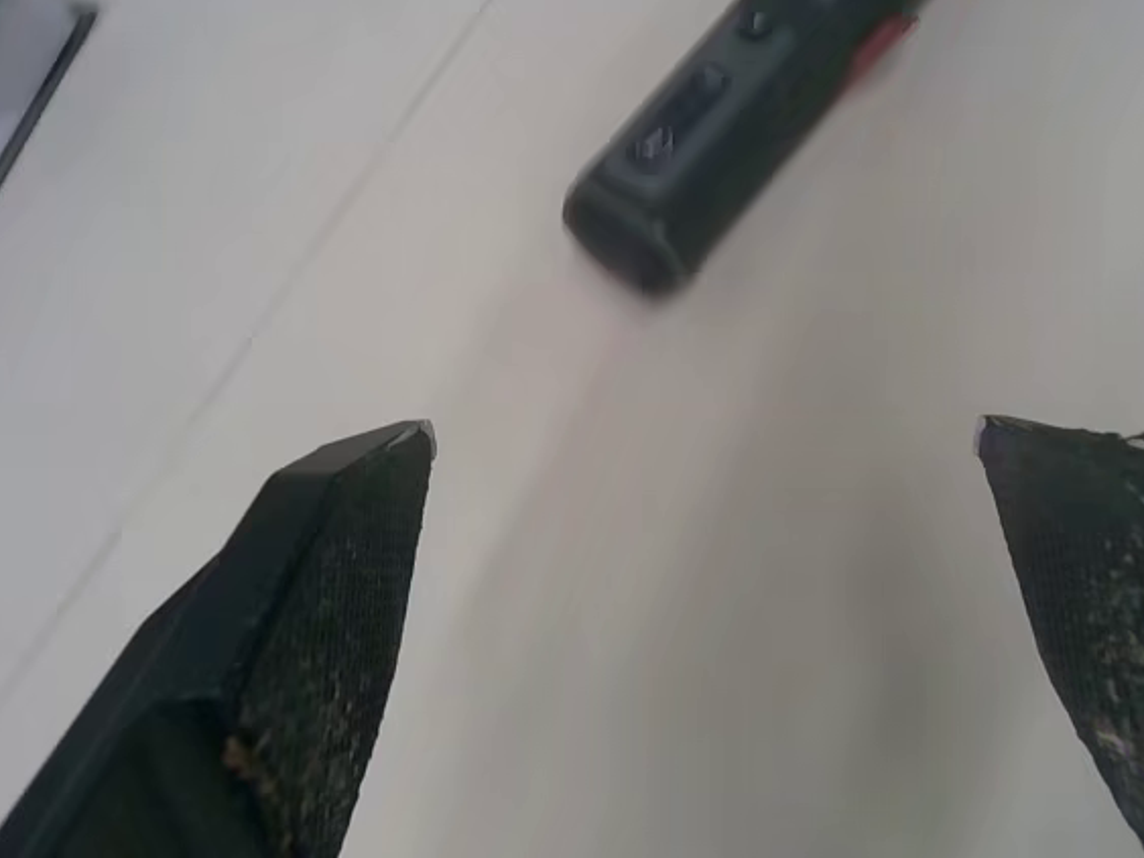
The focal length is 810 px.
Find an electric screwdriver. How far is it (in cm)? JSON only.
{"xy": [815, 15], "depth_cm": 17.8}
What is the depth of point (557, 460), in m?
0.191
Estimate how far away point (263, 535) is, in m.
0.068
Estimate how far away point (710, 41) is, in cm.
18.6
